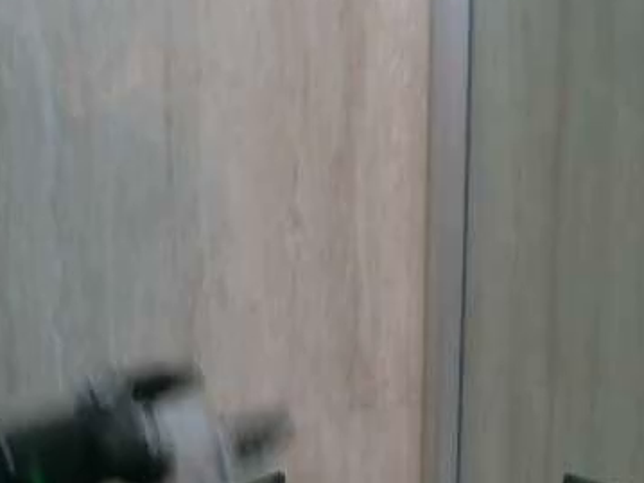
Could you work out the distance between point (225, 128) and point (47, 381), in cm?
23.5 centimetres
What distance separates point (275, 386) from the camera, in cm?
60.3 centimetres
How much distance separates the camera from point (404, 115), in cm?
60.8 centimetres
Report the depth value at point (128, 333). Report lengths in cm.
56.8 centimetres
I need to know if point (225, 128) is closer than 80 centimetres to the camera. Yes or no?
yes
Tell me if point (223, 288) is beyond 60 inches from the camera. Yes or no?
no
